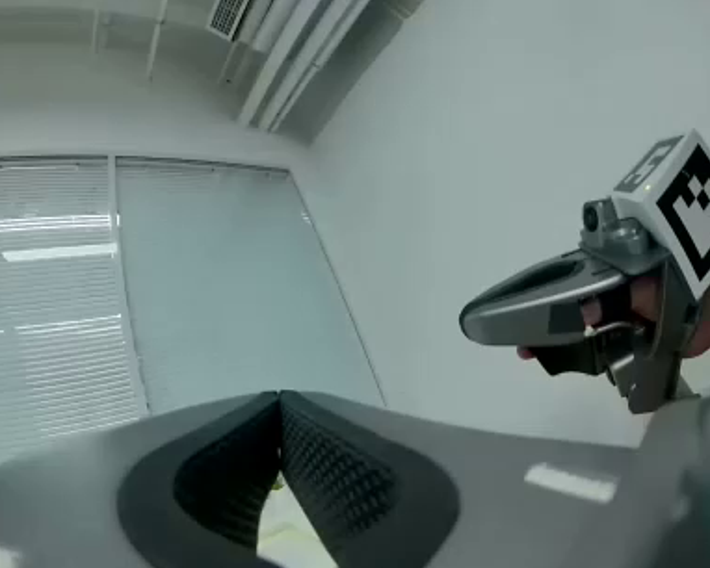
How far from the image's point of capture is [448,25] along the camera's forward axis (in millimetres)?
1115

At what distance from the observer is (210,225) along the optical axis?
1183mm

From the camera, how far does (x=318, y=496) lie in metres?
0.085

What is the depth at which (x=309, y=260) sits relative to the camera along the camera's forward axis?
152.1cm

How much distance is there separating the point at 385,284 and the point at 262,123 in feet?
4.271

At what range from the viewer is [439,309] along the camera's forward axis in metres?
1.418

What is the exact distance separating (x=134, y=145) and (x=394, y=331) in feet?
5.565

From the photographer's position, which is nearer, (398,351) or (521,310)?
(521,310)

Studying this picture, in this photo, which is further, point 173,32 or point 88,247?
point 173,32

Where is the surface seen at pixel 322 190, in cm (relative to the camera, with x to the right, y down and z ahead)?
(-20.0, -61.8, 177.6)

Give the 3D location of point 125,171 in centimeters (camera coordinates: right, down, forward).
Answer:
(-104.2, -52.4, 95.3)

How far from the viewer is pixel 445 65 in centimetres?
119.0

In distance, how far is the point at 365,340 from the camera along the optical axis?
5.198 feet

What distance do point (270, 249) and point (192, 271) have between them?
42.8cm

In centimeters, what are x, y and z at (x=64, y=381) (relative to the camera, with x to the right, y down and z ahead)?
(-91.9, 35.3, 58.8)

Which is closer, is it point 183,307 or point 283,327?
point 183,307

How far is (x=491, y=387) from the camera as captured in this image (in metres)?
1.273

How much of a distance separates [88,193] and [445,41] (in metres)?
1.859

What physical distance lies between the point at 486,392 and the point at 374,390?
557mm

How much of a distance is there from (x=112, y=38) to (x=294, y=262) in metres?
1.886

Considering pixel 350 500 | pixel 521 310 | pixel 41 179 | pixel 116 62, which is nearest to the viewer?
pixel 350 500

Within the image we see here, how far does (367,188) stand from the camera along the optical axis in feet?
5.328

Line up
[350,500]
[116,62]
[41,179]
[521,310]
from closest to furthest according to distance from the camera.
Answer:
[350,500], [521,310], [41,179], [116,62]
